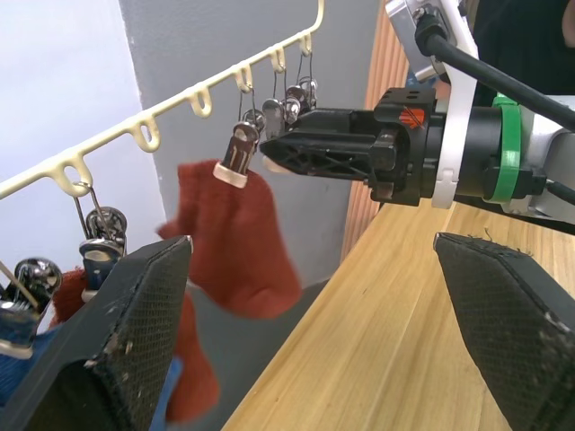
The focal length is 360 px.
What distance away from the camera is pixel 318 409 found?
30.4 cm

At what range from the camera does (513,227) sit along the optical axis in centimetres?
51.2

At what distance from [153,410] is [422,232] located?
48.2 centimetres

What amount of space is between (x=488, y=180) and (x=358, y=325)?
9.54 inches

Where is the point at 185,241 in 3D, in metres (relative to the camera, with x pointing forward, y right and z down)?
(0.101, -0.028, 0.006)

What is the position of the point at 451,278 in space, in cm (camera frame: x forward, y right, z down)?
(9.9, 4.6, 1.6)

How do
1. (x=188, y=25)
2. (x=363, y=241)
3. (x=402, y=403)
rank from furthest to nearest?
(x=188, y=25) > (x=363, y=241) > (x=402, y=403)

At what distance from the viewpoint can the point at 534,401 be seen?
0.065 m

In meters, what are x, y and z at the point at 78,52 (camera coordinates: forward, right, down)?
(0.737, -0.430, -0.353)

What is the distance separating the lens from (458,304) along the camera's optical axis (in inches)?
3.73

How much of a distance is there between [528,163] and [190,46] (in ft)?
2.580

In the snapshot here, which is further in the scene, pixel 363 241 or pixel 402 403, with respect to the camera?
pixel 363 241

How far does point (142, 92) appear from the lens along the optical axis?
874mm

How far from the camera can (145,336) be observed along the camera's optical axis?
0.231 feet

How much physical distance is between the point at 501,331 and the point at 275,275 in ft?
0.617

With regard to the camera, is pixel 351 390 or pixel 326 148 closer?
pixel 326 148

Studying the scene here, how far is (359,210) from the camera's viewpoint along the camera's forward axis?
535 millimetres

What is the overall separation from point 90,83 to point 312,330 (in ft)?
2.426

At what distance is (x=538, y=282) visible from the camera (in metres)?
0.069

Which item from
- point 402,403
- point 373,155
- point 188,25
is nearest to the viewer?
point 373,155

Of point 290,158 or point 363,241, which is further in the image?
point 363,241

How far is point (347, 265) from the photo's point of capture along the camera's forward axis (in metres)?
0.439
